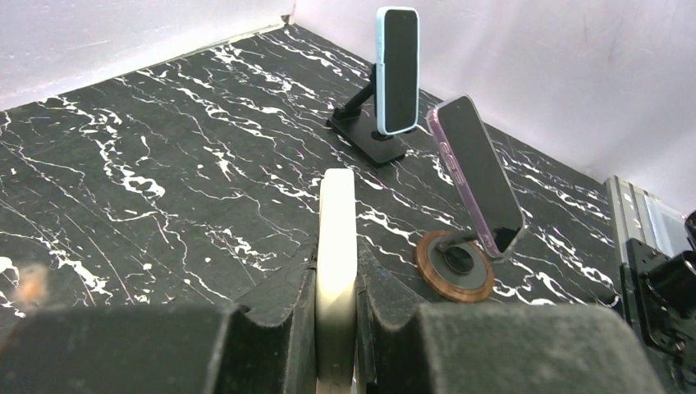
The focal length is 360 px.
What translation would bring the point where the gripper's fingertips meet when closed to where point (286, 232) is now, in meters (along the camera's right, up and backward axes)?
(-0.055, -0.016, -0.218)

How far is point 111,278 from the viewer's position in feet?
0.93

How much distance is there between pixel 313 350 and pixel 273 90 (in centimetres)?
51.5

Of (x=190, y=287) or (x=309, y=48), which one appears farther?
(x=309, y=48)

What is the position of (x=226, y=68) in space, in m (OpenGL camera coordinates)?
(-0.184, 0.210, -0.563)

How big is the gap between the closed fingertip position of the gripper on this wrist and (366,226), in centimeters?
25.9

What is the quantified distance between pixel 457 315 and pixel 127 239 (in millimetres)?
345

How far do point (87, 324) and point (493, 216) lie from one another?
335 millimetres

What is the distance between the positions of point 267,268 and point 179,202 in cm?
11.5

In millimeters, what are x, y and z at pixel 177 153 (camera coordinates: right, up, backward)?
(-187, 54, -404)

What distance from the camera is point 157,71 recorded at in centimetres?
50.5

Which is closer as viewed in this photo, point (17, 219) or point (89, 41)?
point (17, 219)

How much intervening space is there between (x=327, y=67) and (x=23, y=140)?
1.542 ft

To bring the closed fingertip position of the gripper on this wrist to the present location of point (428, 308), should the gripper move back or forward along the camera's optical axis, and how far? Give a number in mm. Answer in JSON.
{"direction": "back", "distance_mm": 115}

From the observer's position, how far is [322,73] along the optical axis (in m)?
0.65

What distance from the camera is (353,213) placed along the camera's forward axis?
123 mm

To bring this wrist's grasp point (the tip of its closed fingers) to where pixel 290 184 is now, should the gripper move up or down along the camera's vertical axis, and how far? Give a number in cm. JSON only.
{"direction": "up", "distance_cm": 3.7}

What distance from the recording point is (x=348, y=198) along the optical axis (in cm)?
12.7

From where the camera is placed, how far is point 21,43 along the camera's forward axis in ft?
1.25

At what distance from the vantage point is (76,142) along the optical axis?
37.2 centimetres

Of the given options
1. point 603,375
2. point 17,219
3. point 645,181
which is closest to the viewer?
point 603,375

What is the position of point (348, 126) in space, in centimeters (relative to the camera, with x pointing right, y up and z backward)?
(1.0, 10.9, -52.7)

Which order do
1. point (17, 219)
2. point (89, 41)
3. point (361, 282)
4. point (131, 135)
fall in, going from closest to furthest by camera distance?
1. point (361, 282)
2. point (17, 219)
3. point (131, 135)
4. point (89, 41)

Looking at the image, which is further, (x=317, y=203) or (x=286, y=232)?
(x=317, y=203)

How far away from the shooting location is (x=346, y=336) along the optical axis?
98mm

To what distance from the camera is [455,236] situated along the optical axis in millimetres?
384

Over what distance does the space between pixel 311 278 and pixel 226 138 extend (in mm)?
387
